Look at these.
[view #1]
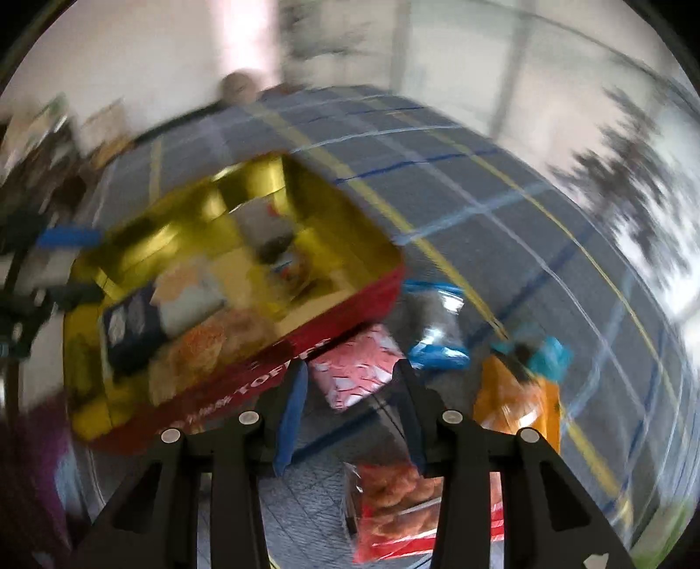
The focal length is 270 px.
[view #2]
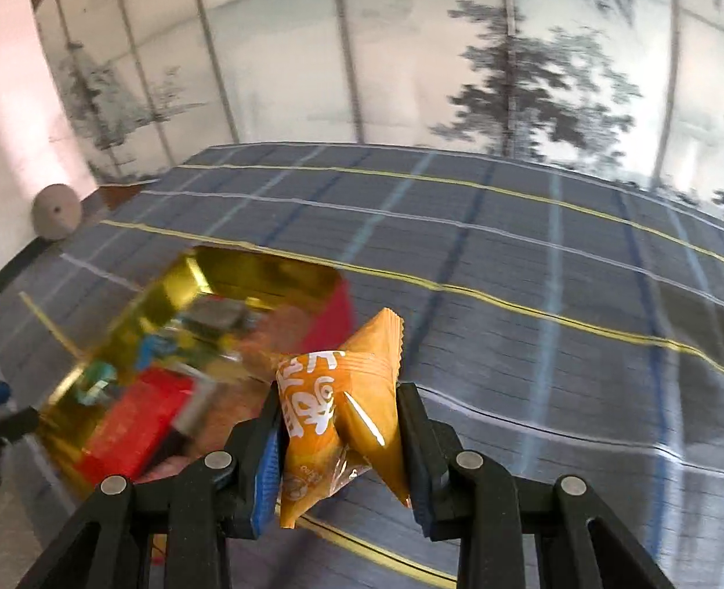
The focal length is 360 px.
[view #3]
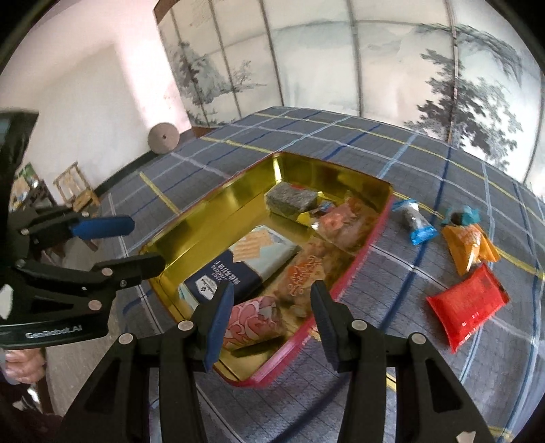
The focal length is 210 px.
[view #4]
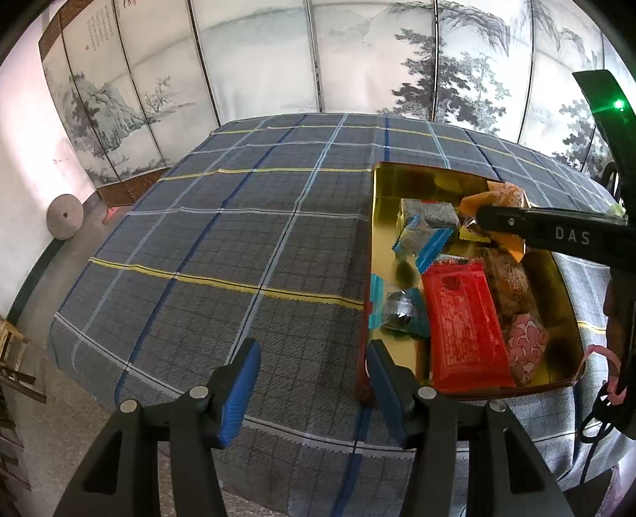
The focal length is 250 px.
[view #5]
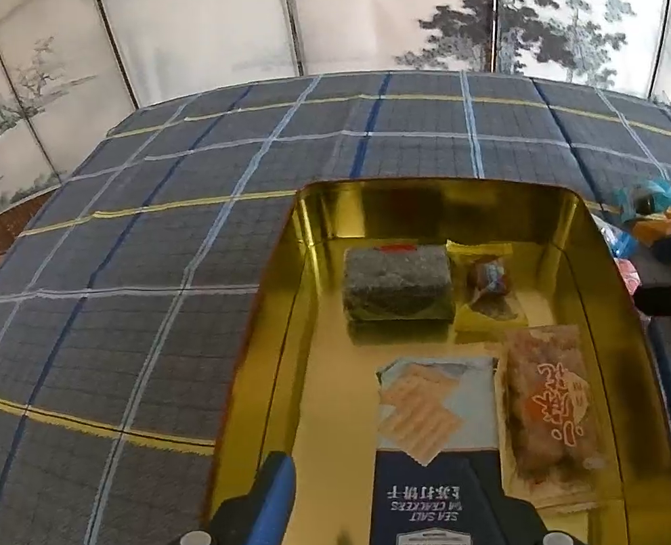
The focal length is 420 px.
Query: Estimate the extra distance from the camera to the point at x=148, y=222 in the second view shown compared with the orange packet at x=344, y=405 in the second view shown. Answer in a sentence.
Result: The gap is 41.1 centimetres.
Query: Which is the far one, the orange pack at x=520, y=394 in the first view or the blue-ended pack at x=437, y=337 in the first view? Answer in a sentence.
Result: It would be the blue-ended pack.
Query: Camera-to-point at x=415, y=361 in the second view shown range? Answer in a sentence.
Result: It's 25.8 centimetres away.
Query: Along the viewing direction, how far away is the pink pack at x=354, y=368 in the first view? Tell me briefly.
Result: About 15.0 centimetres.
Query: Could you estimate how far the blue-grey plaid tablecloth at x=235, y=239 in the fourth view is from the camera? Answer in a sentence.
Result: I'd say 26.5 centimetres.
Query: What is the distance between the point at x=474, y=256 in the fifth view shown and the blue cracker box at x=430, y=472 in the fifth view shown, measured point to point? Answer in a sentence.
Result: I'd say 12.7 centimetres.
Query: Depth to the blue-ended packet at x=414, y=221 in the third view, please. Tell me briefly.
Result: 19.9 centimetres from the camera.
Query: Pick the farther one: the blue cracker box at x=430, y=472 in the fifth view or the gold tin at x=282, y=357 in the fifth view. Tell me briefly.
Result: The gold tin, by depth.
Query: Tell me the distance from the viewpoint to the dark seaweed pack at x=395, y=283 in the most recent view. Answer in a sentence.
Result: I'd estimate 21.5 centimetres.
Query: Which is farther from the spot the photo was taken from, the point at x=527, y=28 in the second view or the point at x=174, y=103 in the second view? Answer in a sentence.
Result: The point at x=174, y=103 in the second view sits farther back.
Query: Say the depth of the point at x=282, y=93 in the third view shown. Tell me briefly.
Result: Looks like 110.0 centimetres.
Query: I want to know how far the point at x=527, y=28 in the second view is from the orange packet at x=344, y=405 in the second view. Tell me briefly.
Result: Looks like 99.2 centimetres.
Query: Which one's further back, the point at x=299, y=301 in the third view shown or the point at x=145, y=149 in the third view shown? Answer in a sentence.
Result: The point at x=145, y=149 in the third view shown sits farther back.
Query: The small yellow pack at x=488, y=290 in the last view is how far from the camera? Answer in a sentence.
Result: Its depth is about 21.0 centimetres.
